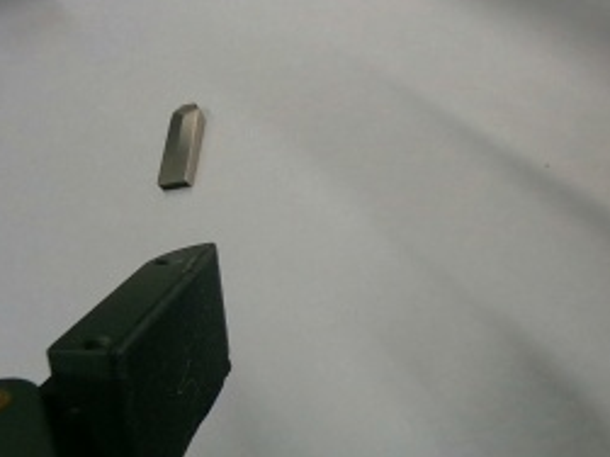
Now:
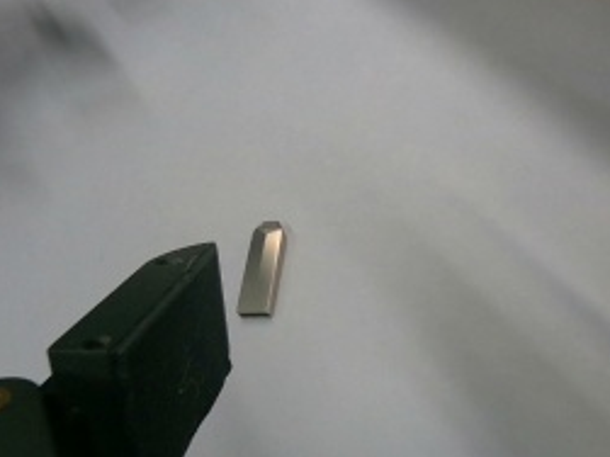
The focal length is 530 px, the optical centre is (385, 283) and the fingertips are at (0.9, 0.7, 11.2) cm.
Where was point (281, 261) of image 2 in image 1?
[200, 138]
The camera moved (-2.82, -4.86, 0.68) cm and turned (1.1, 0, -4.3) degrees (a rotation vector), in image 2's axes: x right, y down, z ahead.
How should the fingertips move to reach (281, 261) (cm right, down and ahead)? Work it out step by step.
Same point in image 1: (200, 138)
Lens distortion: small
Without the rotation = (200, 138) rotated by (-1.1, 0, 4.3) degrees = (212, 136)
Shift in y = 136 − 261 = -125 px
Pixels from centre = 136 − 283 = -147 px
Depth = (focal length × move down − pixels from centre × move ahead) ÷ shift = (530 × (-4.86) − (-147) × 0.68) ÷ (-125) = (-2575.8 − (-99.96)) ÷ (-125) = -2475.84 ÷ (-125) = 19.8 cm
Right of the camera = (x − centre x) × depth ÷ focal length = (281 − 385) × 19.8 ÷ 530 = -3.9 cm
Down from the camera = (y − centre y) × depth ÷ focal length = (261 − 283) × 19.8 ÷ 530 = -0.8 cm
Offset = (right, down, depth) − fingertips = (-3.9, -0.8, 19.8) − (0.9, 0.7, 11.2) = (-4.8, -1.5, 8.6) cm
Is that point where the fingertips would close? no
